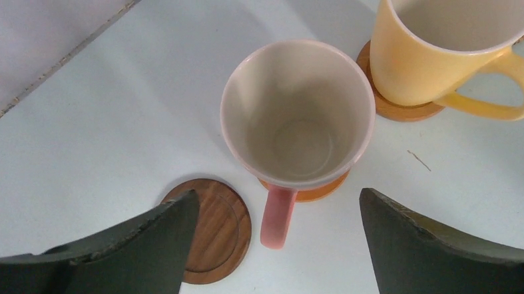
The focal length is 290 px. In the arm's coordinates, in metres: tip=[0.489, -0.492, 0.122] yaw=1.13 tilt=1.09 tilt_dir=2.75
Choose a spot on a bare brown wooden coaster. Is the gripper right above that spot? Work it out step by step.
Bare brown wooden coaster: pixel (222, 235)
Spot straight below the gripper: (280, 198)
Gap right in the picture ≈ -0.060 m
Gap up in the picture ≈ -0.024 m
Picture right, in the arm's axes = (cos(yaw), sin(yaw)) = (cos(1.13), sin(1.13)) = (0.427, 0.904)
Picture up, in the arm's axes = (-sin(yaw), cos(yaw)) = (-0.904, 0.427)
Move = gap right · picture right + gap up · picture up = -0.060 · (0.427, 0.904) + (-0.024) · (-0.904, 0.427) = (-0.004, -0.064) m
Goal = tip + move = (0.489, -0.492) + (-0.004, -0.064) = (0.485, -0.556) m
Length of the move = √((-0.004)² + (-0.064)²) = 0.064 m
Lined up (within 0.02 m)? 0.064 ≥ 0.02, so no
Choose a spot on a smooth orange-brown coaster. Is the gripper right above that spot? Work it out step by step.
Smooth orange-brown coaster: pixel (401, 113)
Spot straight below the gripper: (280, 198)
Gap right in the picture ≈ 0.095 m
Gap up in the picture ≈ 0.079 m
Picture right, in the arm's axes = (cos(yaw), sin(yaw)) = (cos(1.13), sin(1.13)) = (0.427, 0.904)
Picture up, in the arm's axes = (-sin(yaw), cos(yaw)) = (-0.904, 0.427)
Move = gap right · picture right + gap up · picture up = 0.095 · (0.427, 0.904) + 0.079 · (-0.904, 0.427) = (-0.031, 0.120) m
Goal = tip + move = (0.489, -0.492) + (-0.031, 0.120) = (0.458, -0.372) m
Length of the move = √((-0.031)² + 0.120²) = 0.124 m
Lined up (within 0.02 m)? 0.124 ≥ 0.02, so no
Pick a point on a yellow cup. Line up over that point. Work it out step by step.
Yellow cup: pixel (441, 40)
Spot straight below the gripper: (280, 198)
Gap right in the picture ≈ 0.123 m
Gap up in the picture ≈ 0.128 m
Picture right, in the arm's axes = (cos(yaw), sin(yaw)) = (cos(1.13), sin(1.13)) = (0.427, 0.904)
Picture up, in the arm's axes = (-sin(yaw), cos(yaw)) = (-0.904, 0.427)
Move = gap right · picture right + gap up · picture up = 0.123 · (0.427, 0.904) + 0.128 · (-0.904, 0.427) = (-0.063, 0.166) m
Goal = tip + move = (0.489, -0.492) + (-0.063, 0.166) = (0.426, -0.326) m
Length of the move = √((-0.063)² + 0.166²) = 0.178 m
Lined up already (within 0.02 m)? 0.178 ≥ 0.02, so no
